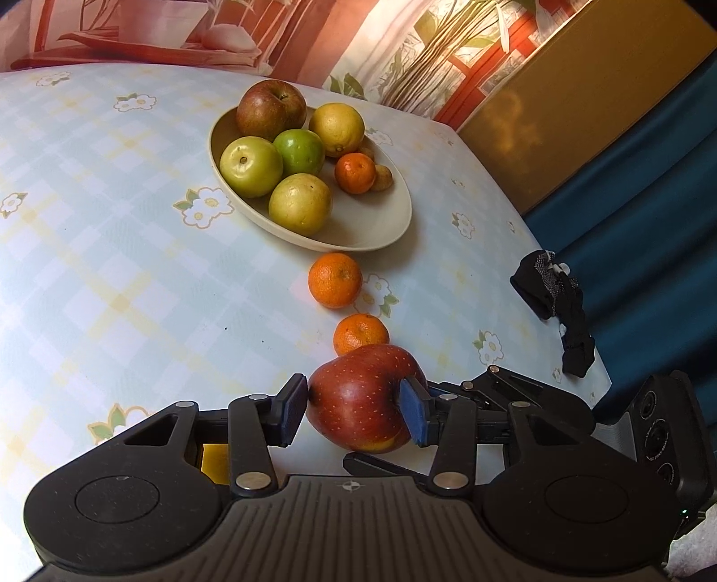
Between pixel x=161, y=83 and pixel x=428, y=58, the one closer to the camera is pixel x=161, y=83.
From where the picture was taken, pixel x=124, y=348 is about 6.1 inches away.
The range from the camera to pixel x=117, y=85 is 9.1 inches.
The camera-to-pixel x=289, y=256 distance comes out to 9.5 inches.
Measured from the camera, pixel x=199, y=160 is 9.5 inches away.
